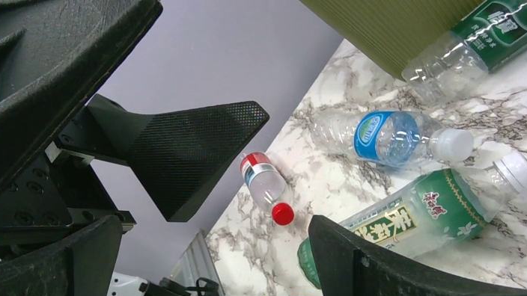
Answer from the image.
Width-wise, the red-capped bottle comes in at 6.4 centimeters.
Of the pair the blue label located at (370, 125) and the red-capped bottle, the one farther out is the red-capped bottle.
